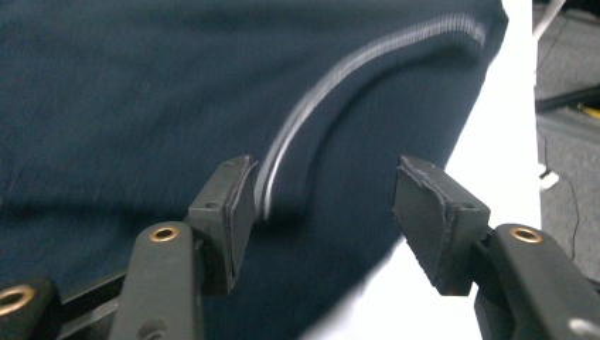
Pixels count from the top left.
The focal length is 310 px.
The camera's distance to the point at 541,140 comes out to 107 centimetres.
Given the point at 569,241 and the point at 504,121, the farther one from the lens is the point at 569,241.
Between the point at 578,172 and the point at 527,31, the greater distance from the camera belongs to the point at 578,172.
